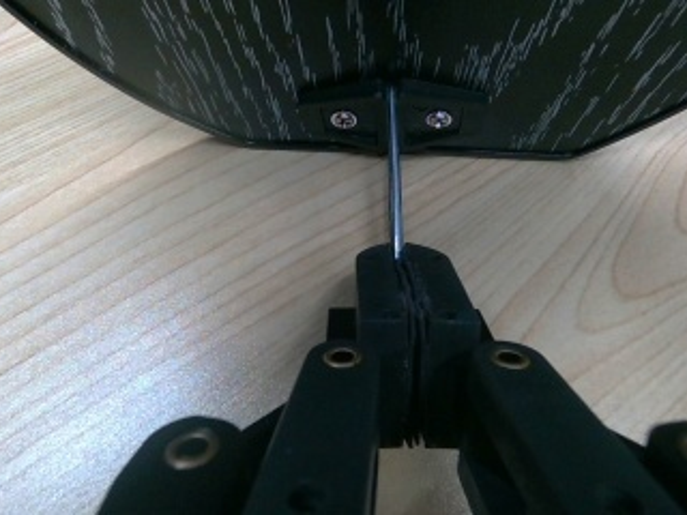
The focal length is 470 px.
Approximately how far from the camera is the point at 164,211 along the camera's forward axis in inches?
5.17

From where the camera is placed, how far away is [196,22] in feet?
0.301

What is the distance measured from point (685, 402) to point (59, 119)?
0.192m

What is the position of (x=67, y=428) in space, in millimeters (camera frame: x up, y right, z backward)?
(-37, -60, -101)

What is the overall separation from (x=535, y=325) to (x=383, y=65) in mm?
69

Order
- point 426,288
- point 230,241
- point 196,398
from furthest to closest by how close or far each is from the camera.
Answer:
point 230,241
point 196,398
point 426,288

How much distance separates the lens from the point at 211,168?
0.140 metres

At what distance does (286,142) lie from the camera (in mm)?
138

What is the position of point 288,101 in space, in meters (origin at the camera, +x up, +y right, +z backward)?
(0.033, -0.012, -0.099)

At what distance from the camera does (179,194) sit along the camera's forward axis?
13.5 centimetres

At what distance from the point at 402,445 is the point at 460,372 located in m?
0.017

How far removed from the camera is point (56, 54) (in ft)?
0.558

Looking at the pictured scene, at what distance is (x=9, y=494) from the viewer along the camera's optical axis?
9.5cm

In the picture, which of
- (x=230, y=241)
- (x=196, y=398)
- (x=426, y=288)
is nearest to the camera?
(x=426, y=288)

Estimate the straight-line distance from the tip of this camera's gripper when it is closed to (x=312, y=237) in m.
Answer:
0.027

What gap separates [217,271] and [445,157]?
74 millimetres

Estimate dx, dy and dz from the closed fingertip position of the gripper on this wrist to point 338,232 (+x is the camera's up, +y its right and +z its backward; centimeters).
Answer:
(1.4, -1.3, -1.3)

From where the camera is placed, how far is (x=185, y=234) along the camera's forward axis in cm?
12.7

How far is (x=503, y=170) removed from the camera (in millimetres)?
137

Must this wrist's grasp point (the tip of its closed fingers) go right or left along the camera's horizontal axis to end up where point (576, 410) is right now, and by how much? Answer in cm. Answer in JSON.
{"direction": "right", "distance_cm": 1.8}

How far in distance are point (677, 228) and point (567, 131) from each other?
1.62 inches

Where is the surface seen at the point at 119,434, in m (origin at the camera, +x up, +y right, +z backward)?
(-0.038, -0.048, -0.100)

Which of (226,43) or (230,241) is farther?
(230,241)

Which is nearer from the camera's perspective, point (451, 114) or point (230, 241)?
point (451, 114)

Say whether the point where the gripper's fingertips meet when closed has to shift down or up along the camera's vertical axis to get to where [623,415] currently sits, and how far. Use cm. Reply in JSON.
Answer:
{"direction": "down", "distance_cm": 2.7}

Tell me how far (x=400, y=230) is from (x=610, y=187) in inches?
2.97

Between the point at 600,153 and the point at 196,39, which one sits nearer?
the point at 196,39
